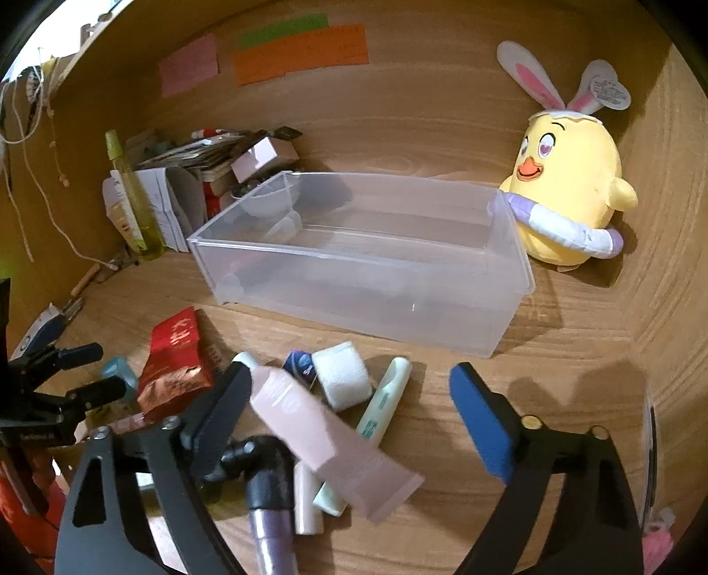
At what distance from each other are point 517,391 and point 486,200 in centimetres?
19.3

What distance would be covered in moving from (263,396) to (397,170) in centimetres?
33.8

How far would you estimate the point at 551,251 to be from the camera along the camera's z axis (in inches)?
8.30

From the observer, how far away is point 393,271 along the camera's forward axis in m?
0.155

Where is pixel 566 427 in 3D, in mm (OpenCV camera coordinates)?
(149, 92, 126)

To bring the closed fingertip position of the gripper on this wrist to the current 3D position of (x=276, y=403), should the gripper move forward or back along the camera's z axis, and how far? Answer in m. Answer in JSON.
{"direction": "forward", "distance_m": 0.018}

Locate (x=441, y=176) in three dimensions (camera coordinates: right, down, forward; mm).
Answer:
(131, -166, 346)

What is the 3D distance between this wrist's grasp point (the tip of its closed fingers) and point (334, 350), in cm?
3.0

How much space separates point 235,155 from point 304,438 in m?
0.378

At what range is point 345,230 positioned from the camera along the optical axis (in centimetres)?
33.1

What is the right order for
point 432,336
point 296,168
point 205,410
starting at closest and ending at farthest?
point 205,410 < point 432,336 < point 296,168

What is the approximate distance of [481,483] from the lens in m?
0.116

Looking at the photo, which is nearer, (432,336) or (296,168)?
(432,336)

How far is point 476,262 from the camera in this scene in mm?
265

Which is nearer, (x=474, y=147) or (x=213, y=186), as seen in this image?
(x=474, y=147)

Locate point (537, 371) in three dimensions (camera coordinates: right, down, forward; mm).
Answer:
(142, 59, 164)

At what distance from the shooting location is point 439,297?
0.157 metres

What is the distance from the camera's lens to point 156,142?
38.4 cm

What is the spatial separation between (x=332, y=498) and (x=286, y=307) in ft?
0.506

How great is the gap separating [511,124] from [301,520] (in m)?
0.443

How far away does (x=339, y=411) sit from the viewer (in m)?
0.163

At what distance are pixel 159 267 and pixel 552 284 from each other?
50.0 cm

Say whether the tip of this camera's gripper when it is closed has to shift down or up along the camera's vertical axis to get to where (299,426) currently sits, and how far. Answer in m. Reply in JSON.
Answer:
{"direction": "down", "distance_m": 0.034}

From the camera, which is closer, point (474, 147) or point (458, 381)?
point (458, 381)

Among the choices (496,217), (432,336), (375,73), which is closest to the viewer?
(432,336)

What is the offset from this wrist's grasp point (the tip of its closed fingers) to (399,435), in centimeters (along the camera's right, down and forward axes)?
(2.9, 5.0, 1.9)

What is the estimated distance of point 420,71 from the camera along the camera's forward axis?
254 mm
